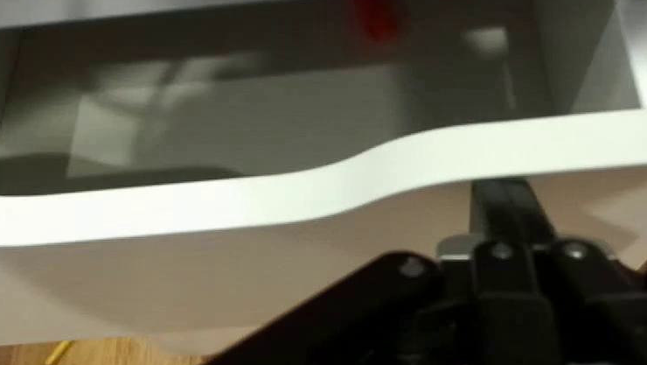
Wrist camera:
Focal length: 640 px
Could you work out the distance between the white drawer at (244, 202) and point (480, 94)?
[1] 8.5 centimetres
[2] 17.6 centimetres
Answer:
[2]
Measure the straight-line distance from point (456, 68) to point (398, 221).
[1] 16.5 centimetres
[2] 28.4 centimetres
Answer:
[1]
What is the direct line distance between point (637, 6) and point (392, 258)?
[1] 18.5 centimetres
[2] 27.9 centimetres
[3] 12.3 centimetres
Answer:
[3]
